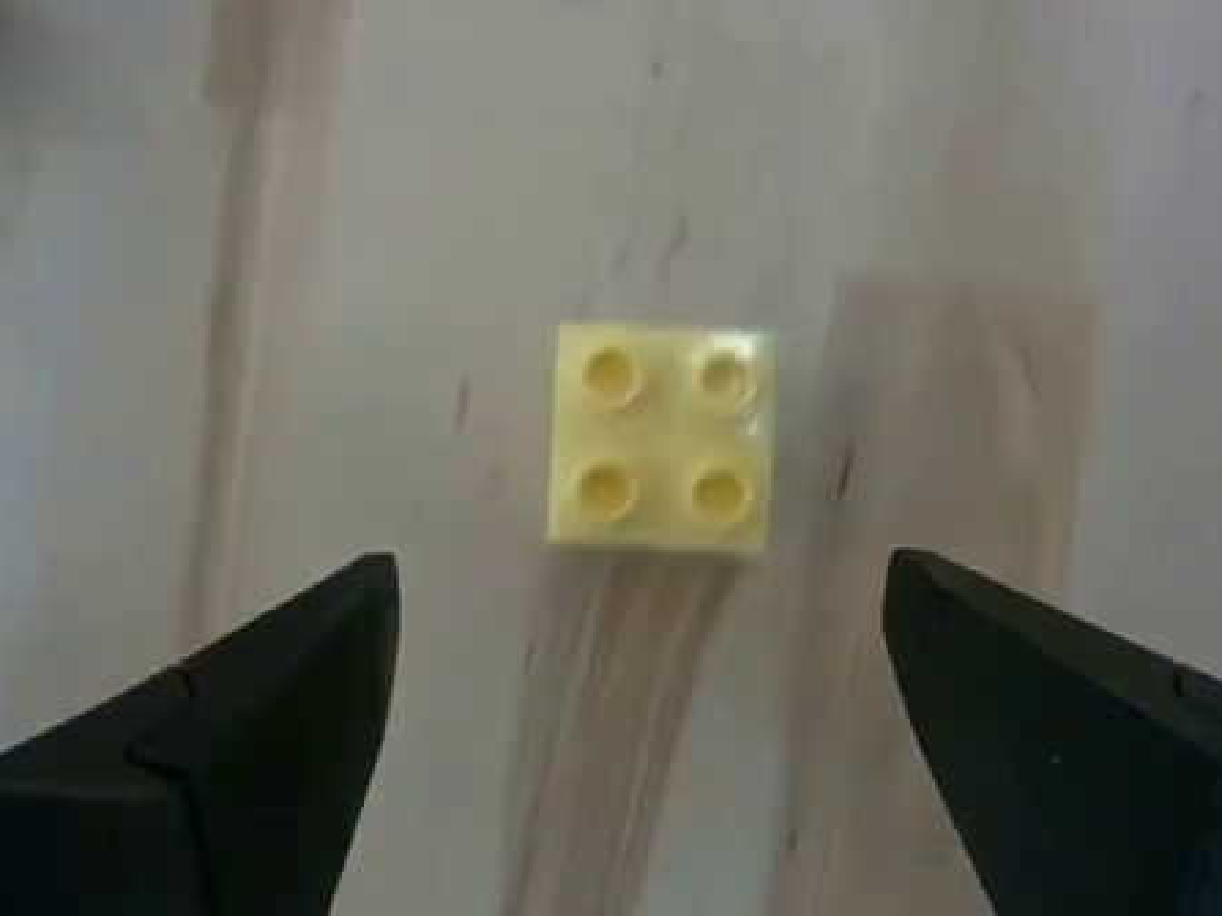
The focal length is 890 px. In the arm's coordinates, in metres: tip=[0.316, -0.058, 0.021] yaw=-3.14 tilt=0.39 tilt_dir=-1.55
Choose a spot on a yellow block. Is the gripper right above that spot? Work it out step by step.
Yellow block: pixel (660, 438)
Going straight down, the gripper lands at: (632, 557)
Error right in the picture ~ 0.003 m
Error up in the picture ~ 0.019 m
Picture right, in the arm's axes = (cos(yaw), sin(yaw)) = (cos(-3.14), sin(-3.14)) = (-1.000, -0.002)
Picture up, in the arm's axes = (-sin(yaw), cos(yaw)) = (0.002, -1.000)
Move = error right * picture right + error up * picture up = 0.003 * (-1.000, -0.002) + 0.019 * (0.002, -1.000) = (-0.003, -0.019) m
Target = tip + move = (0.316, -0.058) + (-0.003, -0.019) = (0.313, -0.077) m
Length of the move = sqrt((-0.003)**2 + (-0.019)**2) = 0.019 m
Lined up (within 0.02 m)? 0.019 < 0.02, so yes
